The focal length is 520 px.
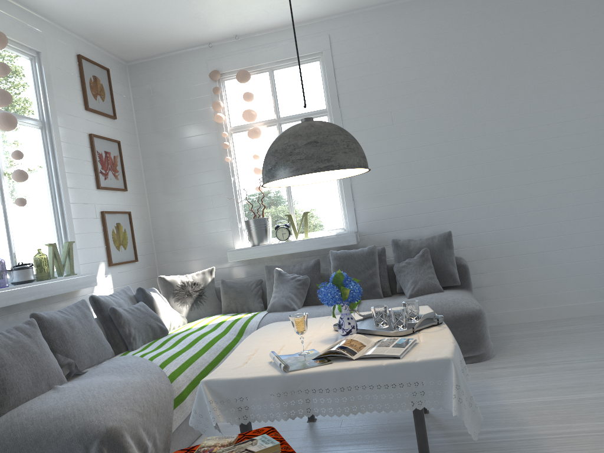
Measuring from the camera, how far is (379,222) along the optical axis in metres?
5.92

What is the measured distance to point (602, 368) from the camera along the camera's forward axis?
12.6 ft

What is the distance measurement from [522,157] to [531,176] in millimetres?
231

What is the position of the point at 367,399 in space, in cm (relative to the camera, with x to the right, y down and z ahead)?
(27, 68, 219)

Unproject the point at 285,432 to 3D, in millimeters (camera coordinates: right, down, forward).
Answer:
(-113, 1314, 3506)

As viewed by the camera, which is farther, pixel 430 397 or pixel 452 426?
pixel 452 426

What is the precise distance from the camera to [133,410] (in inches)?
117

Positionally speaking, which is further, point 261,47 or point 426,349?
point 261,47

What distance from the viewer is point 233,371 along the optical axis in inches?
96.8

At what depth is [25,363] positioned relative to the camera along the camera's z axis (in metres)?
3.23

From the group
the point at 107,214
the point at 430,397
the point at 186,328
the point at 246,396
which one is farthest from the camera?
the point at 107,214

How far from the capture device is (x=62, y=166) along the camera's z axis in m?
4.92

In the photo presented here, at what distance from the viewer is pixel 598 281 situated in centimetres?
550

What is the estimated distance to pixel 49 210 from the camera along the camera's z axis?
476cm

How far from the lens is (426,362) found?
2.14m

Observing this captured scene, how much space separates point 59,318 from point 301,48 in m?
3.92

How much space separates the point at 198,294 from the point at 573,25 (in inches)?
193

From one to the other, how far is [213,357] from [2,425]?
1.59m

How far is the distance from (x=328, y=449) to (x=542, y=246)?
3634 millimetres

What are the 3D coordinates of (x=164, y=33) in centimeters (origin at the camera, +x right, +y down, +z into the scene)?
(-151, -222, 574)

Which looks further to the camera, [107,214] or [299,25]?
[299,25]

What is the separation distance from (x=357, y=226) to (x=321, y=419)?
2.76 meters

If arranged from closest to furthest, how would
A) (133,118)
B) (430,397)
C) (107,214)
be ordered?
(430,397)
(107,214)
(133,118)
